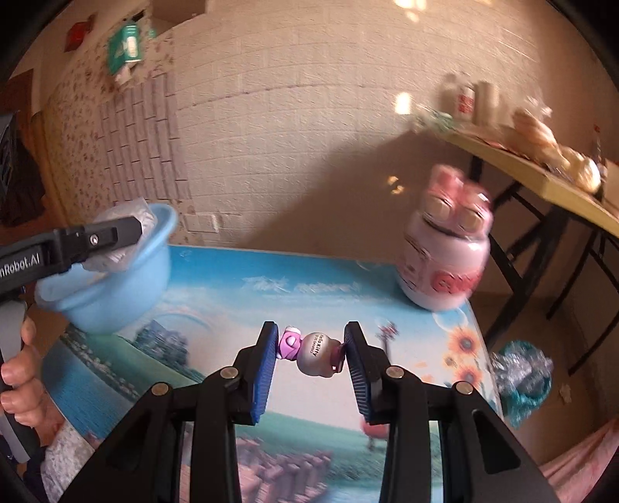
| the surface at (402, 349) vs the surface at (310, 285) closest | surface at (402, 349) |
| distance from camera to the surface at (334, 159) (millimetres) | 727 |
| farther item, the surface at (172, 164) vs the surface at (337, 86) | surface at (172, 164) |
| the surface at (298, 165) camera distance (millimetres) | 762 |
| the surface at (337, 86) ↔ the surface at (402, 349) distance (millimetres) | 729 |
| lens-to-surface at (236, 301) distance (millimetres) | 282 |
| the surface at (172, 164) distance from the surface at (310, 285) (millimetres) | 910 |
